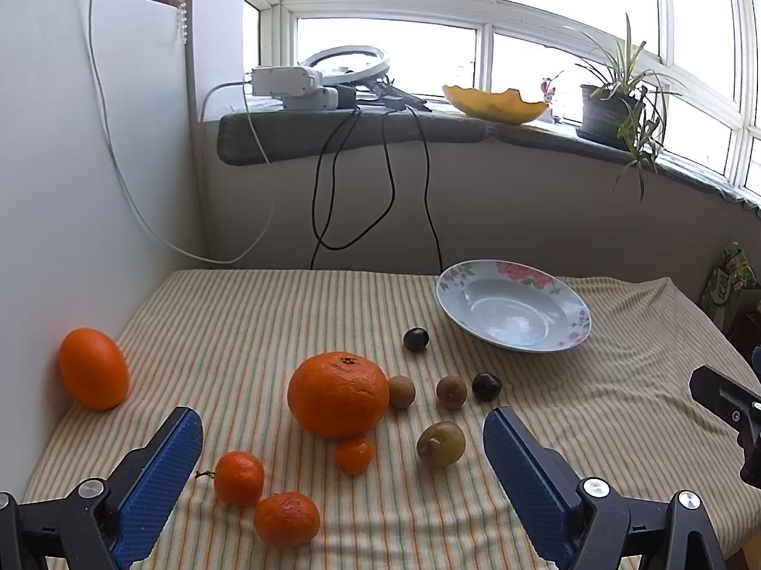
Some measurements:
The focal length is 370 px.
**Which direction, left or right, is a sideways-moving arm going if it passes over the large orange located at column 337, row 392 before the dark small fruit located at column 486, row 386?**
right

**If a printed copy of the photo were rotated by 180 degrees once, where would the floral plate located at column 509, row 304 be, left or right?**
left

**From the camera's view, which side of the large orange located at column 337, row 392 faces away from the dark small fruit located at column 486, row 386, right or left, so a sideways reach there won't hit the dark small fruit located at column 486, row 386?**
left

